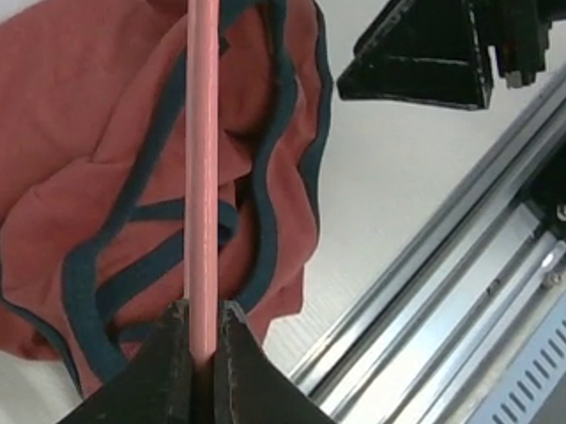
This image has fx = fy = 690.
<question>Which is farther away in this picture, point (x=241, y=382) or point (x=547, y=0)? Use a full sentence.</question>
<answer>For point (x=241, y=382) versus point (x=547, y=0), the deeper object is point (x=547, y=0).</answer>
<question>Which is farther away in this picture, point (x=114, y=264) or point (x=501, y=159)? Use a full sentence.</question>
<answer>For point (x=114, y=264) versus point (x=501, y=159), the deeper object is point (x=501, y=159).</answer>
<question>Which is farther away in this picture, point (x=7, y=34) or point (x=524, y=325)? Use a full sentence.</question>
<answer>For point (x=7, y=34) versus point (x=524, y=325), the deeper object is point (x=524, y=325).</answer>
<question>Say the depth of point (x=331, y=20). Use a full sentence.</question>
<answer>The depth at point (x=331, y=20) is 54 cm.</answer>
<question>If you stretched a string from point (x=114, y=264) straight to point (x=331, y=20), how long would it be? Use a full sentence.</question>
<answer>The segment joining point (x=114, y=264) and point (x=331, y=20) has a length of 27 cm.</answer>
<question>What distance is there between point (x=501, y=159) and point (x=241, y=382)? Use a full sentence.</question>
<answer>Measured in 3D, the distance from point (x=501, y=159) to point (x=241, y=382) is 51 cm.</answer>
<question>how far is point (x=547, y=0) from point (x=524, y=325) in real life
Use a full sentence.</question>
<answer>distance from point (x=524, y=325) to point (x=547, y=0) is roughly 30 cm</answer>
